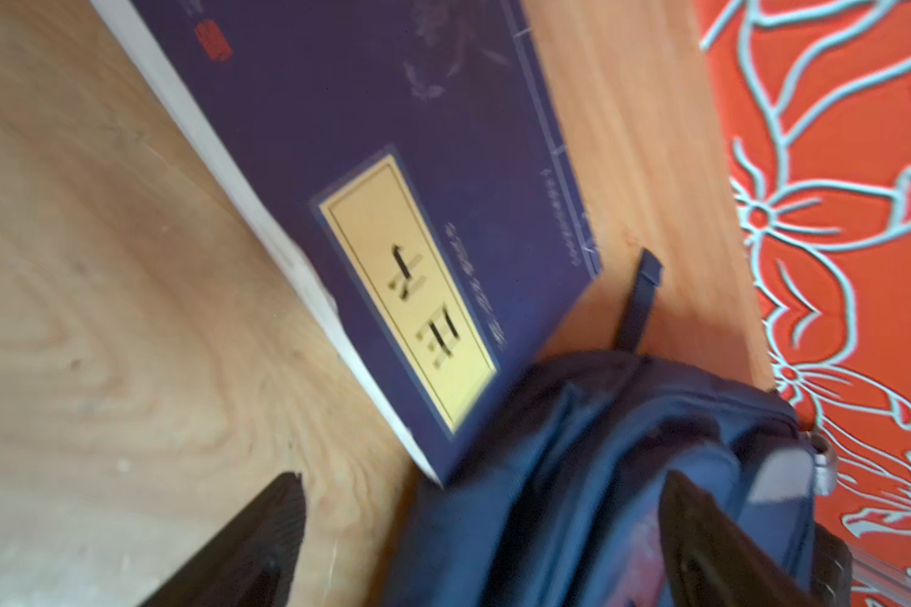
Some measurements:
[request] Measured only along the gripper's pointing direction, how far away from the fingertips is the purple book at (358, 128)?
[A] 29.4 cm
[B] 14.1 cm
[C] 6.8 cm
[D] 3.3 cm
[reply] [C] 6.8 cm
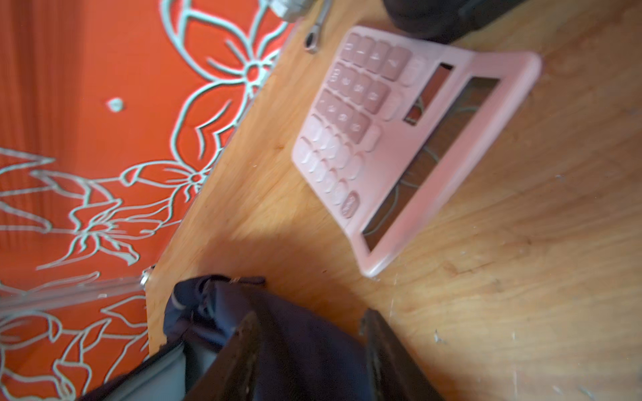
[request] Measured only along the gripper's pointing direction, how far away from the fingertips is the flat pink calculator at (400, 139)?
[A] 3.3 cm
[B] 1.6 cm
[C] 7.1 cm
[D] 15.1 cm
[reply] [C] 7.1 cm
